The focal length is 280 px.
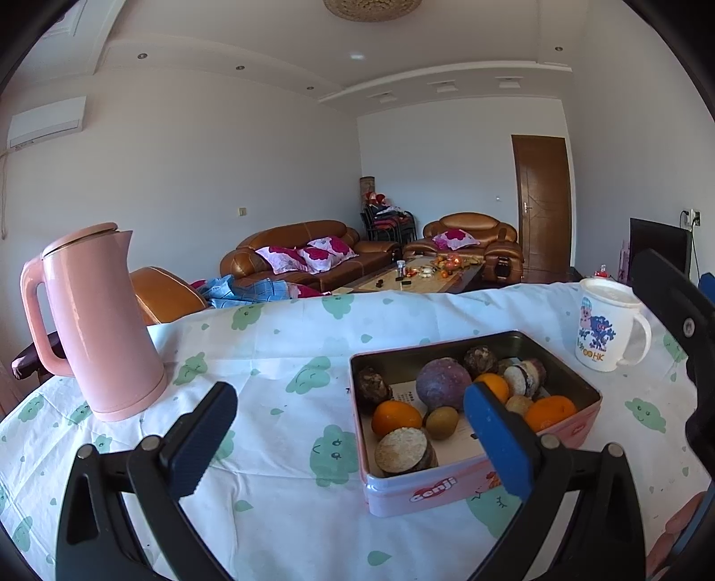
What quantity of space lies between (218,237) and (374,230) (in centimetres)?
237.9

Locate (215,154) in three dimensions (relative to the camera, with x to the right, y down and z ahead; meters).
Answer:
(-1.398, -1.570, 2.278)

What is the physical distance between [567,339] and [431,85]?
4.191 metres

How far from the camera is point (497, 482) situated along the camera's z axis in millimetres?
141

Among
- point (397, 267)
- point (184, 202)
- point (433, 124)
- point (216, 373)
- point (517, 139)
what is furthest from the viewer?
point (433, 124)

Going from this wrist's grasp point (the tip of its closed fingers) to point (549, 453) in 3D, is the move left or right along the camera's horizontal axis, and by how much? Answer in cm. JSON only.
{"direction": "right", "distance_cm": 5.6}

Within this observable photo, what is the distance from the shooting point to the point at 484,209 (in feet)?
11.949

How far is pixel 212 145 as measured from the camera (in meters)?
2.233

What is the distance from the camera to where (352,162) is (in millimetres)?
4193

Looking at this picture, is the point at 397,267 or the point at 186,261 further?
the point at 186,261

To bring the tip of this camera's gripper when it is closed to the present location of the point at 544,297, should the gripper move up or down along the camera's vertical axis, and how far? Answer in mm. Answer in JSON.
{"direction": "up", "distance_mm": 47}

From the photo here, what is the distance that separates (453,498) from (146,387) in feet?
1.151

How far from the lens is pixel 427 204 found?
4076mm

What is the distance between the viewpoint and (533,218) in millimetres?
3322

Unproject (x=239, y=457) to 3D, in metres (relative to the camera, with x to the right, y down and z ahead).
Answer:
(-0.096, 0.132, 0.198)

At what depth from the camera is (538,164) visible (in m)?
2.981

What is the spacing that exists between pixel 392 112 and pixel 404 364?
4928mm

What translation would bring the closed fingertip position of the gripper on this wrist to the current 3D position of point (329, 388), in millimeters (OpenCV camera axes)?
(-22, 56, 161)

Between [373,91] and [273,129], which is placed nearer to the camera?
[273,129]

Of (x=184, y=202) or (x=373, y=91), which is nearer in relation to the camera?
(x=184, y=202)

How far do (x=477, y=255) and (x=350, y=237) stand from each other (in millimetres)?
1740

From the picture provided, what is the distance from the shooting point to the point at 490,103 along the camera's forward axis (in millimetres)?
2957

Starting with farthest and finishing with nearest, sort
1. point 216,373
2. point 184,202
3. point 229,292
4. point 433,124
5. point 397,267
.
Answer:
point 433,124 → point 184,202 → point 397,267 → point 229,292 → point 216,373

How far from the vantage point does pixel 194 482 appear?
5.8cm

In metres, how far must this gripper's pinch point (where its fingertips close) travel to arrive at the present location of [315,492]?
0.111

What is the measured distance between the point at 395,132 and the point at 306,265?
3123 mm

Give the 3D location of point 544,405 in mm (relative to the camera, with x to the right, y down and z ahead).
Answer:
(151, 77, 162)
